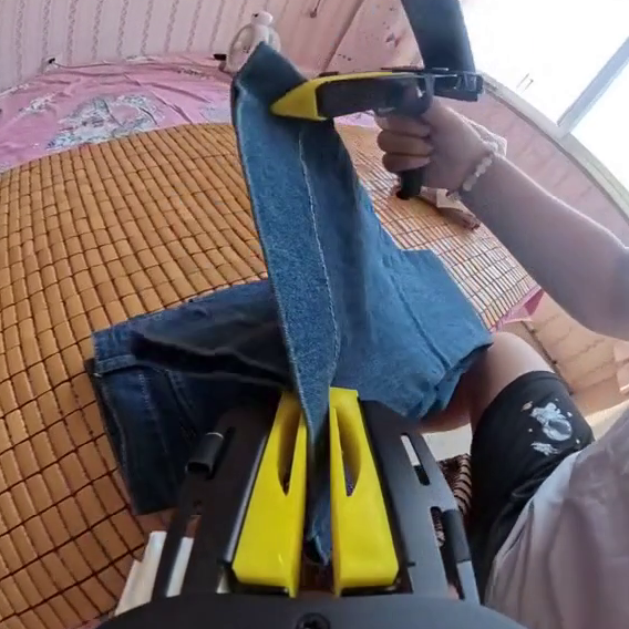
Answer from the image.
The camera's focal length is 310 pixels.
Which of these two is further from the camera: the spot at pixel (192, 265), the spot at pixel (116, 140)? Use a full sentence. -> Given the spot at pixel (192, 265) and the spot at pixel (116, 140), the farther one from the lens is the spot at pixel (116, 140).
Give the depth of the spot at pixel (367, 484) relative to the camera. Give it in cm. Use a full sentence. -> From where the picture was taken, the spot at pixel (367, 484) is about 7.3 cm away.
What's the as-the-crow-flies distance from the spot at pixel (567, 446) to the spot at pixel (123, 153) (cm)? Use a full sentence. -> Going straight from the spot at pixel (567, 446) to the spot at pixel (123, 153) covers 90.3 cm.
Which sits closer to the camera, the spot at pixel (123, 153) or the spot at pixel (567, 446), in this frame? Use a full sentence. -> Of the spot at pixel (567, 446) and the spot at pixel (123, 153), the one nearer the lens is the spot at pixel (567, 446).
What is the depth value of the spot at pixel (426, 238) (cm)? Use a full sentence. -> The range from the camera to the spot at pixel (426, 238) is 66.2 cm.
